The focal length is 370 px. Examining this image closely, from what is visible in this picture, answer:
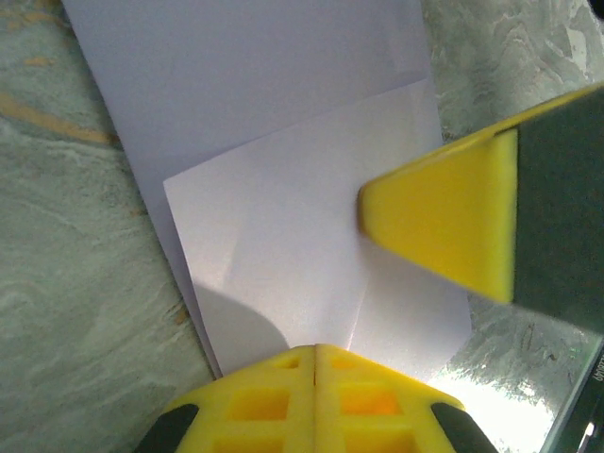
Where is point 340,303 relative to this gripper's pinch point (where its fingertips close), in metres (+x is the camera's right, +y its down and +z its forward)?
(0.008, -0.014, 0.008)

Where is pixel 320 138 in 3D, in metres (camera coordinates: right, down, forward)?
(0.003, -0.022, 0.093)

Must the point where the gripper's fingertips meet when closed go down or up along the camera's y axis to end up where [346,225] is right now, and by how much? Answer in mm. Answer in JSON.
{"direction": "up", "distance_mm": 36}

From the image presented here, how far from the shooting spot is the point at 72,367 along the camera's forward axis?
6.2 centimetres

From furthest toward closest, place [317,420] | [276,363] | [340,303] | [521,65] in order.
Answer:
[521,65] → [340,303] → [276,363] → [317,420]

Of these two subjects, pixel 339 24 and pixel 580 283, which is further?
pixel 339 24

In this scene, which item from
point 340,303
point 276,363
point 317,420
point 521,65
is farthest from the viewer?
point 521,65

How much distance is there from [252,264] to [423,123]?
0.074 meters

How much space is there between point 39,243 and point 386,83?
9.3cm

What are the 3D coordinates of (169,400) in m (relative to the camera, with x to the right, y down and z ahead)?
(-0.027, 0.035, 0.073)

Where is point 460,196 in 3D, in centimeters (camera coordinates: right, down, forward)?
(3.2, -0.6, 7.8)

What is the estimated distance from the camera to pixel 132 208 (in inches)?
2.62

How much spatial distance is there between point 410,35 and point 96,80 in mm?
90

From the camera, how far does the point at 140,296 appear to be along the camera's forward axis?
0.068m

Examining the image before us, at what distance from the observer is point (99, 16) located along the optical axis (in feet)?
0.200

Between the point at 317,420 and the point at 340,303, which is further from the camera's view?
the point at 340,303

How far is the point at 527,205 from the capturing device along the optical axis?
0.235ft

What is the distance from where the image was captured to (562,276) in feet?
0.235

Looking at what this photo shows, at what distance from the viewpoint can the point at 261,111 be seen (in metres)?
0.082

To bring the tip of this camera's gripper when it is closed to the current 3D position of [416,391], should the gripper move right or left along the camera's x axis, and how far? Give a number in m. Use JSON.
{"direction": "right", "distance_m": 0.019}

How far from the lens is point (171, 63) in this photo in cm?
6.9

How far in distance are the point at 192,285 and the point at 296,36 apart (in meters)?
0.061

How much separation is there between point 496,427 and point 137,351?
174 mm

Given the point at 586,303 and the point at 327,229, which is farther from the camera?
the point at 327,229

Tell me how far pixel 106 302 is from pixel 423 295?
97 millimetres

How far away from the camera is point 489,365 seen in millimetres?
162

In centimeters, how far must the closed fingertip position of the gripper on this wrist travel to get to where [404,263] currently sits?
4.5
